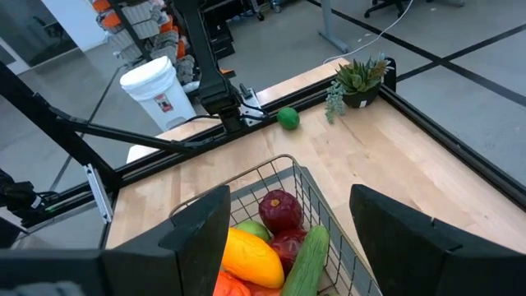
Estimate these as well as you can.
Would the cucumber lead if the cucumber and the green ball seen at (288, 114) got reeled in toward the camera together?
yes

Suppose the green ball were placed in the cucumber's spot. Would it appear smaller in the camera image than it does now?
no

